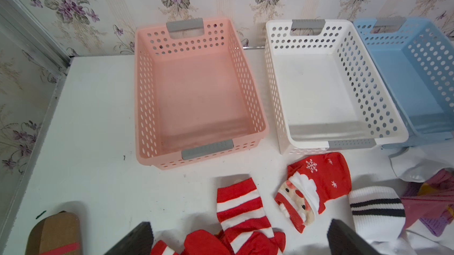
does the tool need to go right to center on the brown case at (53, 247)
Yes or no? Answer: no
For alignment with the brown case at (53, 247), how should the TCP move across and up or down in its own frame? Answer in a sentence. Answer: Aligning the claw with the brown case at (53, 247) in the end effector's frame takes 0.265 metres to the left and 0.168 metres down.
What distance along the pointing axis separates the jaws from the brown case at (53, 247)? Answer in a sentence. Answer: Along the gripper's pointing direction, the brown case at (53, 247) lies ahead of the fingertips by 0.093 metres.
